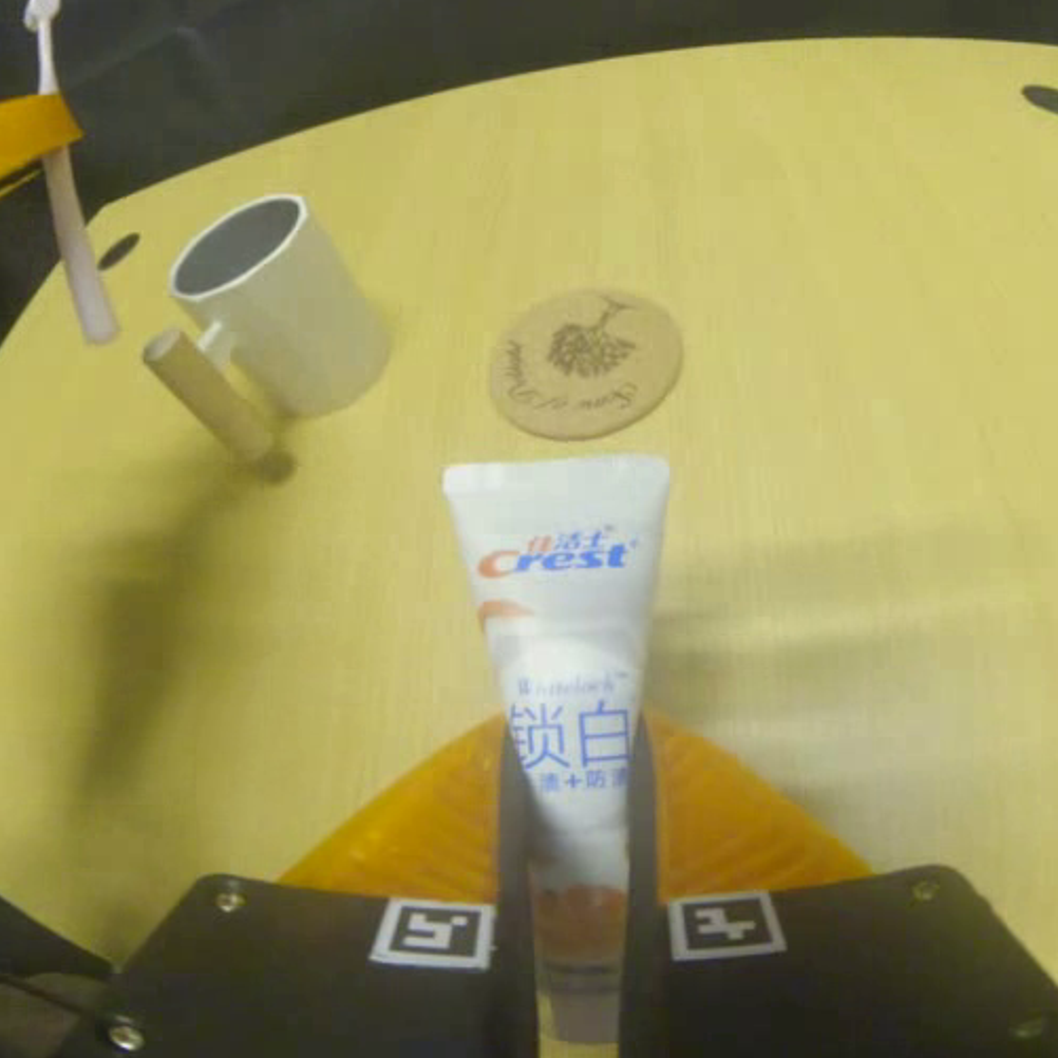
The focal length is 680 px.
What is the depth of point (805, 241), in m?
0.346
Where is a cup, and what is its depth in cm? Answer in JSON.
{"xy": [262, 286], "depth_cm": 27.2}
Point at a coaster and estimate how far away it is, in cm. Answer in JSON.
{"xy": [592, 345], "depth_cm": 32.9}
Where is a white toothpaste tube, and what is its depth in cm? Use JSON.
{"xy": [554, 518], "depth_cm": 13.2}
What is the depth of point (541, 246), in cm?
39.1
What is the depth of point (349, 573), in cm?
28.2
